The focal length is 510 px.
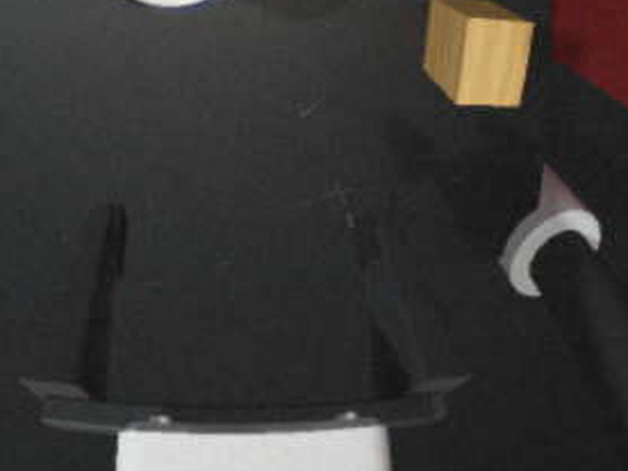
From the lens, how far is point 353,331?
5.903 feet

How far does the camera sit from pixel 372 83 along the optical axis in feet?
1.056

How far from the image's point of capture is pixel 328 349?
184.5cm

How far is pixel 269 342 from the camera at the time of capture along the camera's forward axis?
5.883ft

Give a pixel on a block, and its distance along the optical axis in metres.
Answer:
[476,51], 0.254 metres

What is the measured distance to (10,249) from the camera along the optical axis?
14.71 inches

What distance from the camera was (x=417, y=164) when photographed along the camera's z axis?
363 millimetres

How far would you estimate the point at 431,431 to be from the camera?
2300 millimetres

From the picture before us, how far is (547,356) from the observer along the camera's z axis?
2.077 m
